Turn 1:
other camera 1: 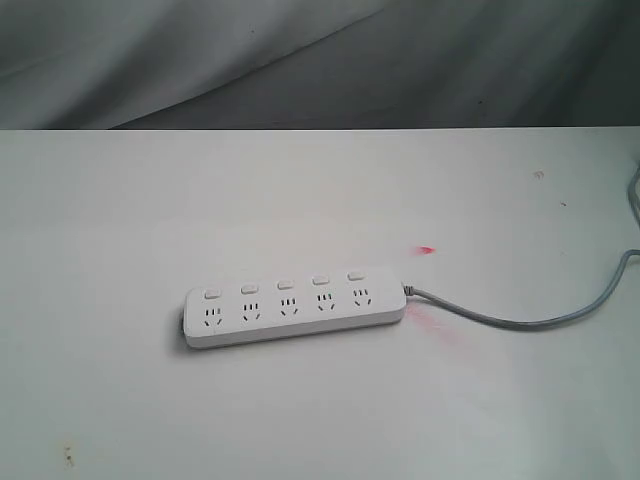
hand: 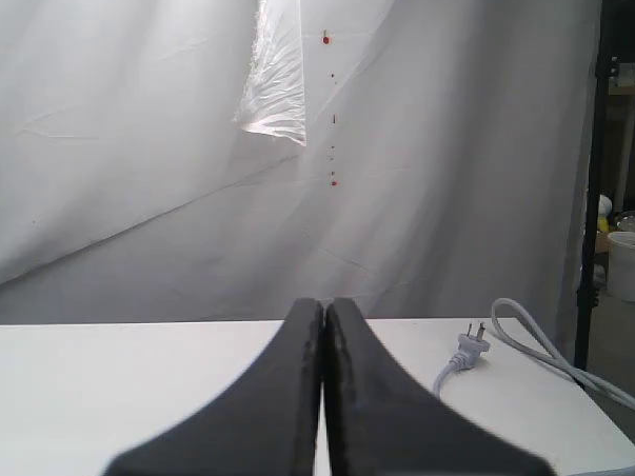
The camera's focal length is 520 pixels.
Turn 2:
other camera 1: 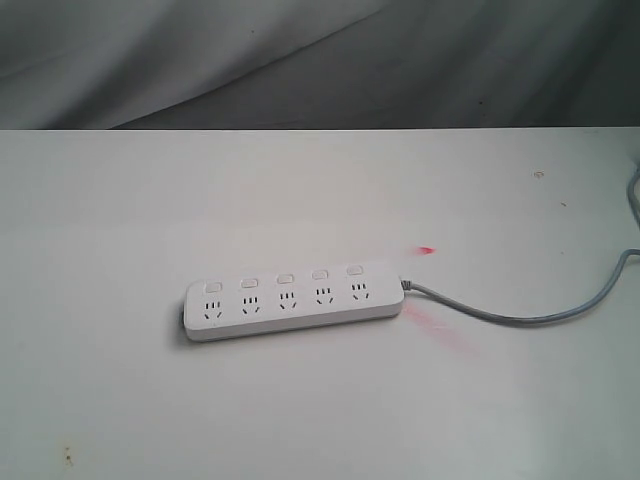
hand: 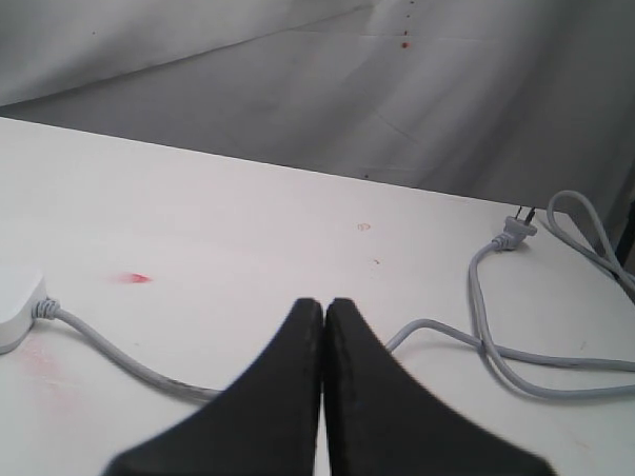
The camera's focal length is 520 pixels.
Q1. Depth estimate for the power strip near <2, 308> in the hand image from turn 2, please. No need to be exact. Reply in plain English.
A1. About 35 centimetres.

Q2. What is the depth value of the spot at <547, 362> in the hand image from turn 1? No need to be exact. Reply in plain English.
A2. Around 63 centimetres.

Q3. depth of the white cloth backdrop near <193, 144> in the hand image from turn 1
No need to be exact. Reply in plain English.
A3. Close to 92 centimetres.

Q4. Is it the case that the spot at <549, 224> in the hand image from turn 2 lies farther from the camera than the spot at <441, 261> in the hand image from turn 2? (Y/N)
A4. Y.

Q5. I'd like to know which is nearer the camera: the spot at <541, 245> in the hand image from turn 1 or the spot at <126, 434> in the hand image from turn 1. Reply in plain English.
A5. The spot at <126, 434> in the hand image from turn 1.

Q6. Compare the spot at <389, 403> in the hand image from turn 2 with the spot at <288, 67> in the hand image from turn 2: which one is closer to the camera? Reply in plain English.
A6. Closer: the spot at <389, 403> in the hand image from turn 2

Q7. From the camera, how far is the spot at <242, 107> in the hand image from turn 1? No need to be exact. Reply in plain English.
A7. That's 83 centimetres.

